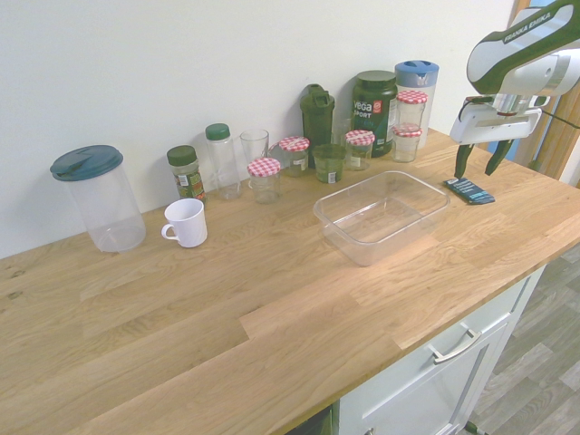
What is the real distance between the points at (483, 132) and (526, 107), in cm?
8.6
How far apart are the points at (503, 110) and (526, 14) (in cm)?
16.6
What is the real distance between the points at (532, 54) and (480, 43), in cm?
12.2
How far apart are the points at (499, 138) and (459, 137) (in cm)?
10.5
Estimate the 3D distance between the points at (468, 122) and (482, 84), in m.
0.128
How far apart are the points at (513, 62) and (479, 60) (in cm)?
7.0
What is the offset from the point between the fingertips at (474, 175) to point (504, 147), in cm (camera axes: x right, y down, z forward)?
4.4, -5.8, -4.5
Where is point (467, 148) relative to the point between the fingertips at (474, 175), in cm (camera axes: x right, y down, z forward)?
-5.4, -5.0, -7.4
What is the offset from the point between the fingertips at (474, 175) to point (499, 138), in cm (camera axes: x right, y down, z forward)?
1.5, -7.1, -7.6
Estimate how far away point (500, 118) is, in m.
0.738
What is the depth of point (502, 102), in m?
0.700
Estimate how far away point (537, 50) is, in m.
0.486
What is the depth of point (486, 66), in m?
0.580
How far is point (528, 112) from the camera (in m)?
0.737
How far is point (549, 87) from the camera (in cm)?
58.7
